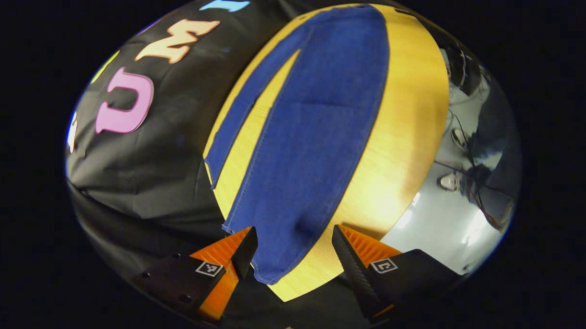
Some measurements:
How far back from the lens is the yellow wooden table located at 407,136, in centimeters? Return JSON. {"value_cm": 12.3}
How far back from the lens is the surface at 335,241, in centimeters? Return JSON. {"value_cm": 12.5}
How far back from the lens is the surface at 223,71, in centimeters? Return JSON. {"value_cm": 50.2}
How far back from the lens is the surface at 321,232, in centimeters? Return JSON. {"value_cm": 16.6}
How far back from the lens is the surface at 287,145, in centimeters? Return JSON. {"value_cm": 24.0}
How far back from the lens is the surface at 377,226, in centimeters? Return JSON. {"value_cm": 12.6}
